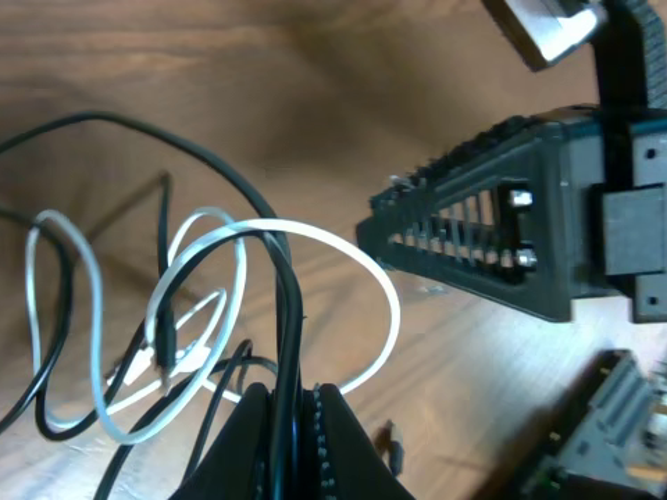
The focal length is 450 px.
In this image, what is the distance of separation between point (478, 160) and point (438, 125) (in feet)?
0.94

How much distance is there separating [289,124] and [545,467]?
33.5 centimetres

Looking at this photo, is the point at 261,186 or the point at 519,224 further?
the point at 261,186

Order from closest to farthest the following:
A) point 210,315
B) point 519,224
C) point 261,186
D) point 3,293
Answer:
point 519,224
point 3,293
point 210,315
point 261,186

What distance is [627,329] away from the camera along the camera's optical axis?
532 mm

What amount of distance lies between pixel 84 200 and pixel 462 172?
0.20 meters

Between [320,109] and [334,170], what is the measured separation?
50 millimetres

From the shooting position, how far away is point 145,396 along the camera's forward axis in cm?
23.8

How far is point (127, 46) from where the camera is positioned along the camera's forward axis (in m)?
0.27

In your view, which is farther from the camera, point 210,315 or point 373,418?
point 373,418

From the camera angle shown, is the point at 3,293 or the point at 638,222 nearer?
the point at 638,222

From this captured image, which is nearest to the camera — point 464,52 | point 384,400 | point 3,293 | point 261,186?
point 3,293

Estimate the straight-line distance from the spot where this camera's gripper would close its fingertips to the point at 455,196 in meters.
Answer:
0.10

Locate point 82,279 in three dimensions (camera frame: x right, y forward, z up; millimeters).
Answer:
(-135, 232, -16)

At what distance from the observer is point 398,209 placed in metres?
0.17

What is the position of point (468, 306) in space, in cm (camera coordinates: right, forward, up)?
(11.5, 39.7, -4.8)

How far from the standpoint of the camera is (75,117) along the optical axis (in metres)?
0.25

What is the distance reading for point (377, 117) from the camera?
38.3 centimetres

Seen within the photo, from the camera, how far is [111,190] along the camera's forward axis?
0.25 m

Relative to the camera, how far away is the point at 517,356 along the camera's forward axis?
41.8cm

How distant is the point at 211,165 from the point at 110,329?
0.12 meters

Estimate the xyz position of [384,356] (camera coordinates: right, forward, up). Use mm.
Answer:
(36, 330, -77)

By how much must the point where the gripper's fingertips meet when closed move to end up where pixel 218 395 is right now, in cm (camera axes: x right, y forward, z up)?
(-5.8, 16.2, -5.0)

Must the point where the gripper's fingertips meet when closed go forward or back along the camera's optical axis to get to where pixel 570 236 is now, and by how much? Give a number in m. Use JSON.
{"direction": "forward", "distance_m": 0.054}

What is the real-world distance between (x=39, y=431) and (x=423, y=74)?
1.327ft

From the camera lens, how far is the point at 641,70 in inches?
5.98

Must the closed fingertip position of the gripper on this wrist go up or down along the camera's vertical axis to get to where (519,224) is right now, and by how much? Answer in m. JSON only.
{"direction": "up", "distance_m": 0.043}
